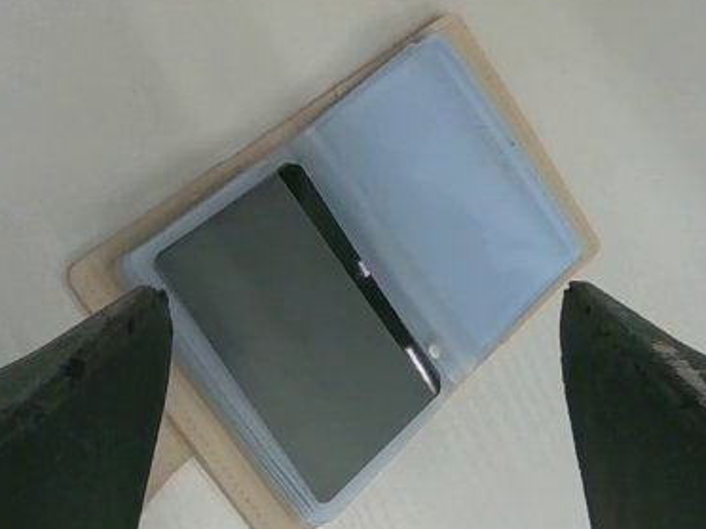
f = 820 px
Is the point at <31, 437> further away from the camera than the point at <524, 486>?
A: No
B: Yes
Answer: A
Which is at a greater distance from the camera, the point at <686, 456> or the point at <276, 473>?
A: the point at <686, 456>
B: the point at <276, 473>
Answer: B
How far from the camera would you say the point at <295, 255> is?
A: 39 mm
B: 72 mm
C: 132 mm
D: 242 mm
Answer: D
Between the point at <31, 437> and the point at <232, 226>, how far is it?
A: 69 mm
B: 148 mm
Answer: B
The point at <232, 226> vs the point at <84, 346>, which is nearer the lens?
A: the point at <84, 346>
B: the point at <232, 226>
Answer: A
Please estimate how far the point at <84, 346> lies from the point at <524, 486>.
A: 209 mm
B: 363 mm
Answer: A
